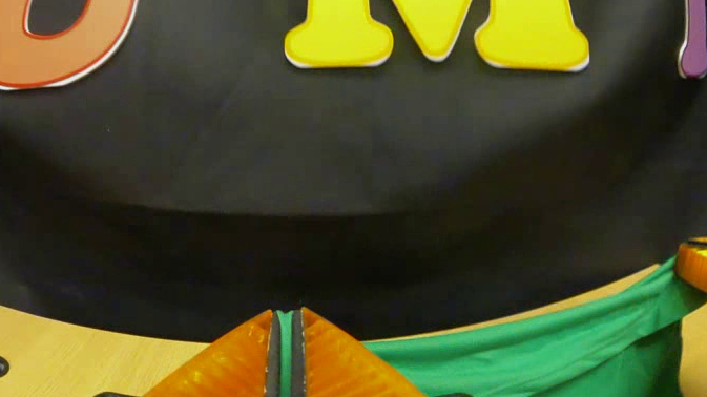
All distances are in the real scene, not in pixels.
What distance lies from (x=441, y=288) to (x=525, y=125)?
23.9 cm

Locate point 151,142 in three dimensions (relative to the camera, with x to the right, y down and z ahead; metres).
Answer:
(-0.201, -0.059, 0.289)

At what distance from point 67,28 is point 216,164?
268 mm

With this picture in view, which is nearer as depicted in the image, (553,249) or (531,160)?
(531,160)

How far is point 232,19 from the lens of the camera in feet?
0.934

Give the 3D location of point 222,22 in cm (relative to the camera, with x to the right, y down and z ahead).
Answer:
(-13.0, -20.5, 28.3)

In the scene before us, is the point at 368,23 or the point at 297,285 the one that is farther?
the point at 297,285

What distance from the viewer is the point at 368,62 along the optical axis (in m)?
0.316

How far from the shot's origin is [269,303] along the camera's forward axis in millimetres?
368

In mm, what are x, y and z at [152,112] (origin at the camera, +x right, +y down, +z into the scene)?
(-200, -94, 283)

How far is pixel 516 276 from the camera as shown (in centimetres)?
42.3

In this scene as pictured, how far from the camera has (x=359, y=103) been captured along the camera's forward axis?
32.5 centimetres

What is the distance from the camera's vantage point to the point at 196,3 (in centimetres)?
27.1

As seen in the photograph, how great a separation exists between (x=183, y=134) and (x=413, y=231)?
0.268m

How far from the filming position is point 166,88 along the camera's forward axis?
0.282 meters

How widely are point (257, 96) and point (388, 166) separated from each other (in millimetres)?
153

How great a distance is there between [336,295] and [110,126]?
32.8 cm

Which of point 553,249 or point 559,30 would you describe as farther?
point 553,249

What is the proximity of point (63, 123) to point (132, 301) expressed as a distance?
0.263m

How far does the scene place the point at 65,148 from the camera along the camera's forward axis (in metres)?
0.262

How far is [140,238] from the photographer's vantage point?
1.047 ft
